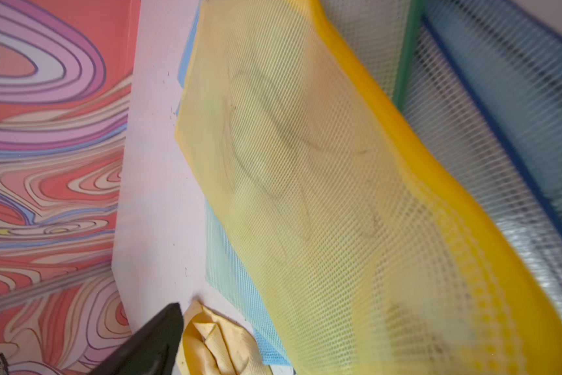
the crumpled yellow cloth at [218, 354] sideways correction ... 11 cm left
the crumpled yellow cloth at [218, 354] approach depth from fingertips ... 12 cm
Image up/down needed from the tool axis for the crumpled yellow cloth at [218, 354] ... down
